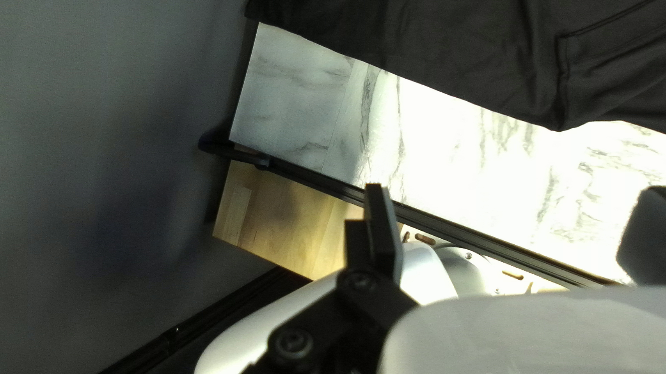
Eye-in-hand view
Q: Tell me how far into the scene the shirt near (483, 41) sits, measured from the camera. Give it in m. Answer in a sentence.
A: The shirt near (483, 41) sits 0.525 m from the camera.
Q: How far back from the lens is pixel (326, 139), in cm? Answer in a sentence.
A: Pixel (326, 139) has a depth from the camera of 60.3 cm.
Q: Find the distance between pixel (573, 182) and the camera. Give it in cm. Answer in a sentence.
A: The z-distance from the camera to pixel (573, 182) is 51.2 cm.
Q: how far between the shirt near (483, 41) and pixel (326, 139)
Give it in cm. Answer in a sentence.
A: The estimated distance from pixel (326, 139) to the shirt near (483, 41) is 23.7 cm.
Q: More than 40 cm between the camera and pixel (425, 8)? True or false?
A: true
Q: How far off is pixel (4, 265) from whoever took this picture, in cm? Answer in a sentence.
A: Pixel (4, 265) appears at a camera distance of 41.3 cm.
